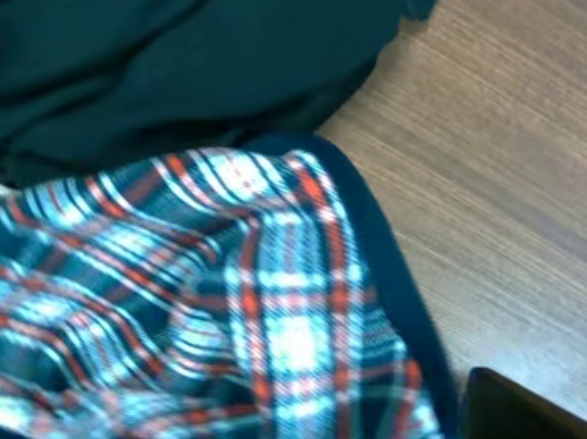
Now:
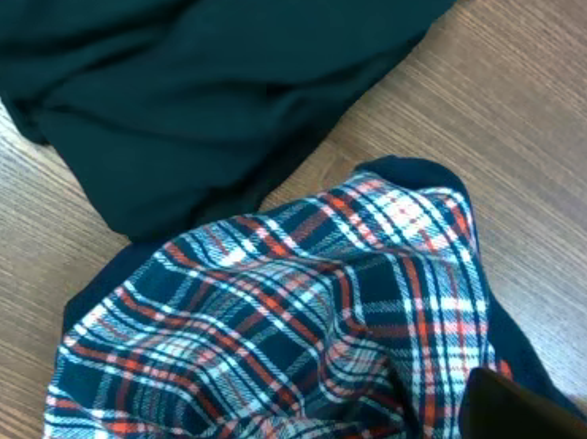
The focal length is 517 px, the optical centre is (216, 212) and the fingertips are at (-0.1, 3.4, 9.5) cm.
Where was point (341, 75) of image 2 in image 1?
[286, 108]
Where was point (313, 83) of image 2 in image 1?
[254, 117]
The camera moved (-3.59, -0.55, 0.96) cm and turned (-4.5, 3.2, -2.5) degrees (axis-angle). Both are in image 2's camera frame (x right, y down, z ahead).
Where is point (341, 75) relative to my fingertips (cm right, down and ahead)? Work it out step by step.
In image 1: (286, 108)
Lens distortion: small
Without the rotation = (286, 108) rotated by (4.5, -3.2, 2.5) degrees = (263, 68)
Shift in x = 263 - 341 = -78 px
Pixels from centre = 263 - 216 = 47 px
Depth = (focal length × move right - pixels from centre × move ahead) / shift = (517 × (-3.59) - 47 × 0.96) / (-78) = (-1856.03 - 45.12) / (-78) = -1901.15 / (-78) = 24.4 cm
Right of the camera = (x - centre x) × depth / focal length = (341 - 216) × 24.4 / 517 = 5.9 cm
Down from the camera = (y - centre y) × depth / focal length = (75 - 212) × 24.4 / 517 = -6.5 cm
From the fingertips = (right, down, depth) - fingertips = (5.9, -6.5, 24.4) - (-0.1, 3.4, 9.5) = (6.0, -9.9, 14.9) cm
Between the fingers? no
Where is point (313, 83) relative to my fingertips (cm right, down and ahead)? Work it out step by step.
In image 1: (254, 117)
Lens distortion: small
Without the rotation = (254, 117) rotated by (4.5, -3.2, 2.5) degrees = (231, 76)
Shift in x = 231 - 313 = -82 px
Pixels from centre = 231 - 216 = 15 px
Depth = (focal length × move right - pixels from centre × move ahead) / shift = (517 × (-3.59) - 15 × 0.96) / (-82) = (-1856.03 - 14.4) / (-82) = -1870.43 / (-82) = 22.8 cm
Right of the camera = (x - centre x) × depth / focal length = (313 - 216) × 22.8 / 517 = 4.3 cm
Down from the camera = (y - centre y) × depth / focal length = (83 - 212) × 22.8 / 517 = -5.7 cm
From the fingertips = (right, down, depth) - fingertips = (4.3, -5.7, 22.8) - (-0.1, 3.4, 9.5) = (4.4, -9.1, 13.3) cm
Between the fingers? no
